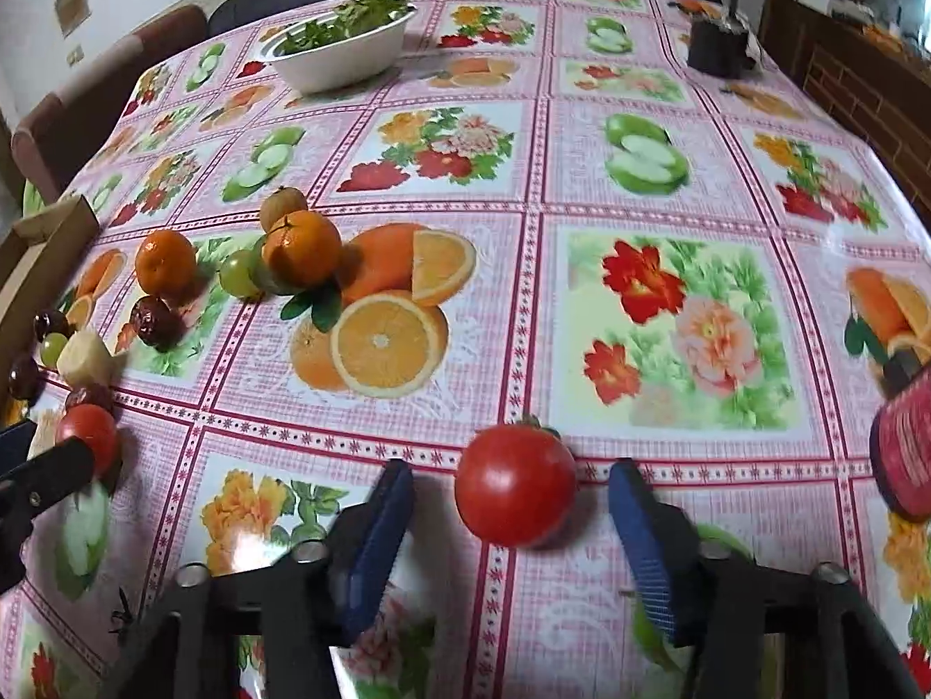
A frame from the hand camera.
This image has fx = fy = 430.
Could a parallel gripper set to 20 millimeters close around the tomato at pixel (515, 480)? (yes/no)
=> No.
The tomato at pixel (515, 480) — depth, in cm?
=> 10.4
